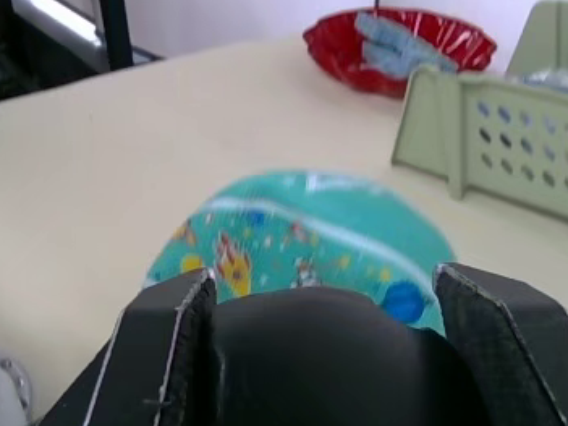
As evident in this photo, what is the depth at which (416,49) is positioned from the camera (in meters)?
0.74

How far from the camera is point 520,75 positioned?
0.74 meters

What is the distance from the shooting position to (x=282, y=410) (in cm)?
6.9

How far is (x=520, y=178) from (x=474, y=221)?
51mm

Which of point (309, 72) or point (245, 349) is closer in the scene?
point (245, 349)

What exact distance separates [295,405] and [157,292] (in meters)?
0.02

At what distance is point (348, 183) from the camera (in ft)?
1.08

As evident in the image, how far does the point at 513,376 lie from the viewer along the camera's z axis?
6.7cm

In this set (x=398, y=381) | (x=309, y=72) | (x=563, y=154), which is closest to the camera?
(x=398, y=381)

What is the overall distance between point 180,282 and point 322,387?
0.99 inches

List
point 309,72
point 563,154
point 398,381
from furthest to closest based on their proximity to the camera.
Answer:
point 309,72 → point 563,154 → point 398,381

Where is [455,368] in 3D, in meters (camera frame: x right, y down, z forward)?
(0.022, 0.020, 0.081)

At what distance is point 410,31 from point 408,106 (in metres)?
0.30

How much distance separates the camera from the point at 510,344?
2.69 inches

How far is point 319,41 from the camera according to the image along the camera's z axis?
0.85 metres

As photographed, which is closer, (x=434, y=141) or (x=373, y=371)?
(x=373, y=371)

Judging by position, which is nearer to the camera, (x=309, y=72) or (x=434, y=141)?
(x=434, y=141)

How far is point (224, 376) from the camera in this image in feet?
0.24

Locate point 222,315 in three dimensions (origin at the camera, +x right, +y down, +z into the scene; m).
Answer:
(-0.008, 0.013, 0.083)

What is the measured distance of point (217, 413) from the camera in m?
0.07

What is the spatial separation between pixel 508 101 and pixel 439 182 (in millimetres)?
110

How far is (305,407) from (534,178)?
51.5 cm

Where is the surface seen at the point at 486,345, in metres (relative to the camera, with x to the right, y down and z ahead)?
(0.024, 0.016, 0.075)
